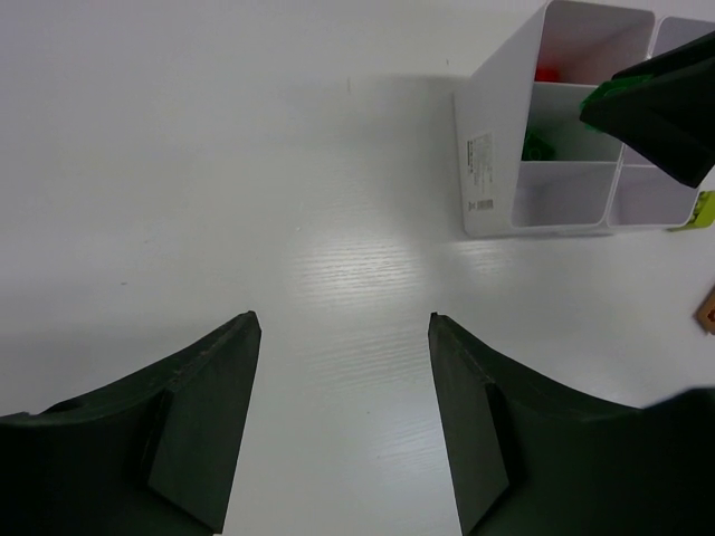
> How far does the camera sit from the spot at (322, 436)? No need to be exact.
Approx. 36 cm
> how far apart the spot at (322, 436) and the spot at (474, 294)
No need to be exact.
Approx. 18 cm
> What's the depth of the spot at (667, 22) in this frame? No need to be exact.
Approx. 32 cm
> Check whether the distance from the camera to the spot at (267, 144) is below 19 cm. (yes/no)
No
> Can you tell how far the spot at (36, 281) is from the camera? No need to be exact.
Approx. 31 cm
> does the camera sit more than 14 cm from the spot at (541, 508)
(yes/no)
No
